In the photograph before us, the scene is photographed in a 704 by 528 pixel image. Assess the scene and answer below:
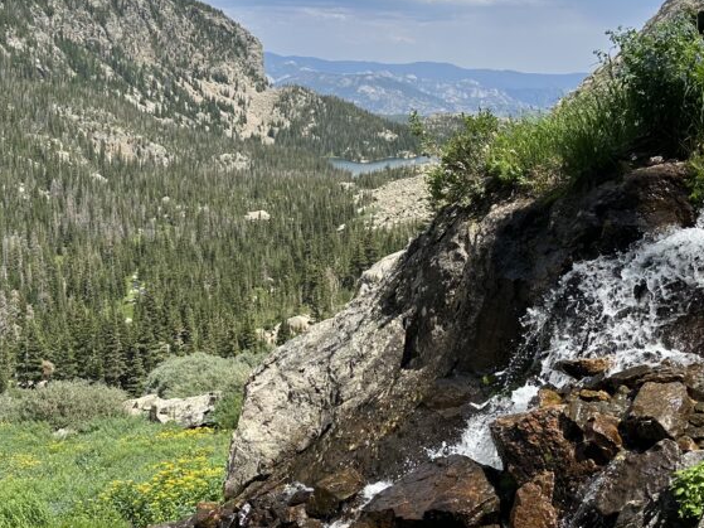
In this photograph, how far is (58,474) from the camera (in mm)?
18561

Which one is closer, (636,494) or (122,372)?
(636,494)

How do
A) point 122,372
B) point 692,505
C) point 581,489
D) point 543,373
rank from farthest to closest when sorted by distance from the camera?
point 122,372
point 543,373
point 581,489
point 692,505

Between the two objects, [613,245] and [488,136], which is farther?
[488,136]

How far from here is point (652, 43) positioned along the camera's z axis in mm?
9204

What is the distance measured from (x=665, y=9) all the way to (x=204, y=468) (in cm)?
2480

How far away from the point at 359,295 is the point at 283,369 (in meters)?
2.74

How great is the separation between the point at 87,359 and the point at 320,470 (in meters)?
75.6

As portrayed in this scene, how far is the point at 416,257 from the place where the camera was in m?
12.4

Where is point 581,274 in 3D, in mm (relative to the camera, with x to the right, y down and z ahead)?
(2855, 106, 8894)

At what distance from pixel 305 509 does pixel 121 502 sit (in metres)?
6.39

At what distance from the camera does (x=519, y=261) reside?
32.6 feet

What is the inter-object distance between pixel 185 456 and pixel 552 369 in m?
12.7

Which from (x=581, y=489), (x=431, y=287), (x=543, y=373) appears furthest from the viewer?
(x=431, y=287)

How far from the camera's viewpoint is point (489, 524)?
676cm

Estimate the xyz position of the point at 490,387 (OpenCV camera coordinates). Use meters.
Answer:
(1.81, 1.61, 9.44)

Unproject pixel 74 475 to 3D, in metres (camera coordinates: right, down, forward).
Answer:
(-7.26, 5.49, 18.12)

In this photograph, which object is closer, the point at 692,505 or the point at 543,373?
the point at 692,505

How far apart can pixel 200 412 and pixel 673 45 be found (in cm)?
2723

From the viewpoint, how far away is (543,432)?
677 centimetres

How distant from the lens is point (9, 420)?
39.9 meters

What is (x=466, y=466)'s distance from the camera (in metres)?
7.39

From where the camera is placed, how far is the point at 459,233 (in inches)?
441
